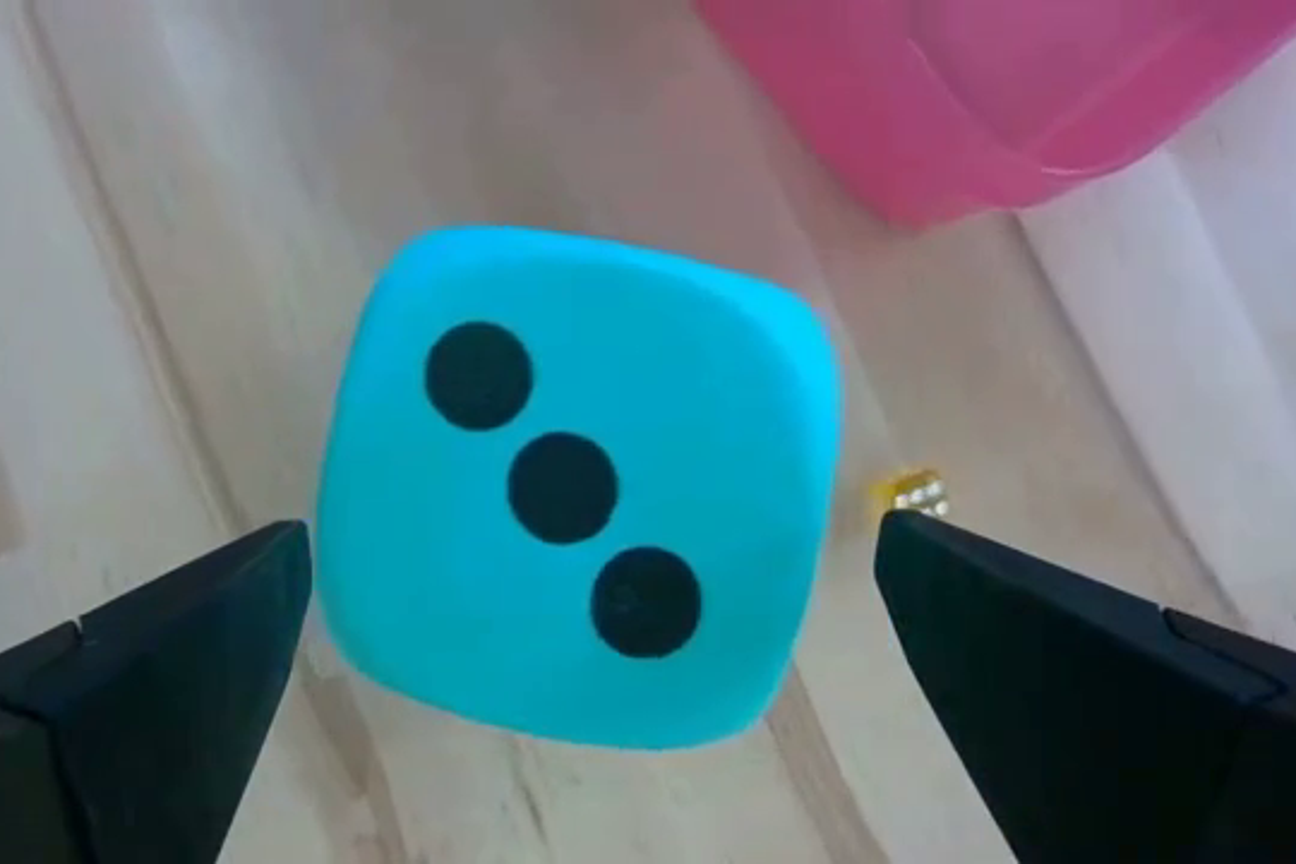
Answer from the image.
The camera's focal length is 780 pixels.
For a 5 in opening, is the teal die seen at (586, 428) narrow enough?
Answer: Yes.
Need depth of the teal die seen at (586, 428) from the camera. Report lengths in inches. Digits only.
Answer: 4.7
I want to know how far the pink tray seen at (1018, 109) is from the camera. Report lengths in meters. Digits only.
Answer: 0.191
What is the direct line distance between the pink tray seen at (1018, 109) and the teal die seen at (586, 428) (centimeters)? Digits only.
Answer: 15.4
